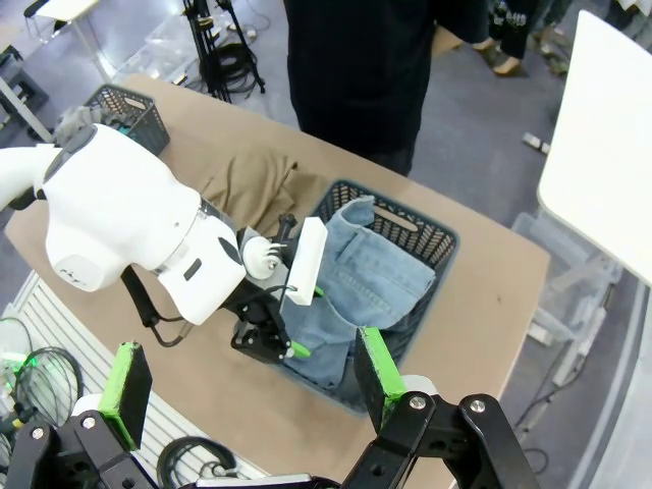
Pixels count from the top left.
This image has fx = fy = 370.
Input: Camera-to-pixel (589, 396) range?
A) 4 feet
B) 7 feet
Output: A) 4 feet
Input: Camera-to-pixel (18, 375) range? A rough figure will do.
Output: 2 feet.
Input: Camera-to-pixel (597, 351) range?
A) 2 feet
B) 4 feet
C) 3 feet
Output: B) 4 feet
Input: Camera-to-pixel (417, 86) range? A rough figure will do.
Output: 2 feet.
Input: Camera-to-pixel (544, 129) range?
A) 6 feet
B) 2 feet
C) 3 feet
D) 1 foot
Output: A) 6 feet
